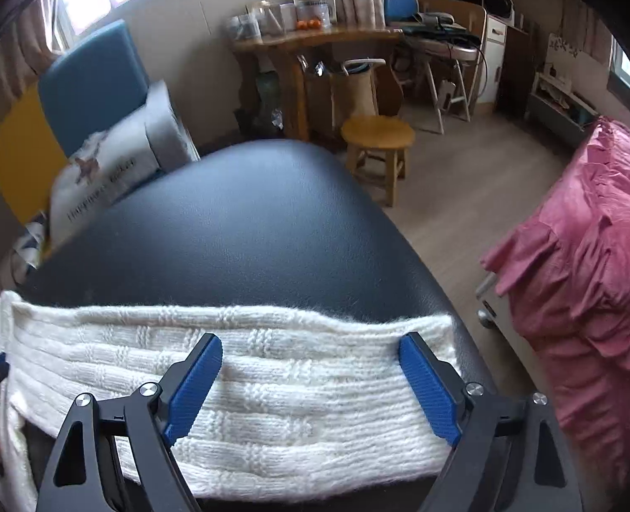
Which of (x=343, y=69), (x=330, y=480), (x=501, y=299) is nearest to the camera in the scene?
(x=330, y=480)

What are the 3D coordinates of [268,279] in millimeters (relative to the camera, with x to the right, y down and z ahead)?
(-27, 13, 146)

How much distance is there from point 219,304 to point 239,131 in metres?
1.231

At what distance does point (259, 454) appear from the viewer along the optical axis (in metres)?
0.088

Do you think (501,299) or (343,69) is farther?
(343,69)

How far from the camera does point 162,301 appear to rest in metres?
0.143

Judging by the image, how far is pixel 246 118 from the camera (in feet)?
3.460

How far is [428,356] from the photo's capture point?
0.090 metres

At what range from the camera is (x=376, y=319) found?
12.8 cm

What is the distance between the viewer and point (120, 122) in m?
0.543

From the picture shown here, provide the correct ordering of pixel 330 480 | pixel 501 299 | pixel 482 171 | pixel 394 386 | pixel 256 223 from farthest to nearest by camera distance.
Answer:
pixel 482 171
pixel 501 299
pixel 256 223
pixel 394 386
pixel 330 480

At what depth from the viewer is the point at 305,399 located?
10.1 centimetres

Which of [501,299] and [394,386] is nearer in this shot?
[394,386]

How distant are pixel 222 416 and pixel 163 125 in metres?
0.503

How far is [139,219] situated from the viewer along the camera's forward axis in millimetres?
196

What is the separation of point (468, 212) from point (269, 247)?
0.872m

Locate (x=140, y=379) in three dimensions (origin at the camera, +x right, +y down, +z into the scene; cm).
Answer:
(-9.9, 7.0, 11.0)

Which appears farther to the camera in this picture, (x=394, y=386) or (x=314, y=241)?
(x=314, y=241)

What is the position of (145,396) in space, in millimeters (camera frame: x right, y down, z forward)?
(-55, 45, 61)

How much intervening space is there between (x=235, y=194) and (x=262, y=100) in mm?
1009

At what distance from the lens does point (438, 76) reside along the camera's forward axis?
0.899m

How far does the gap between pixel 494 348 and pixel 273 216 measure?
68.8 centimetres

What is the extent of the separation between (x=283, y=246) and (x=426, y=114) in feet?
4.727
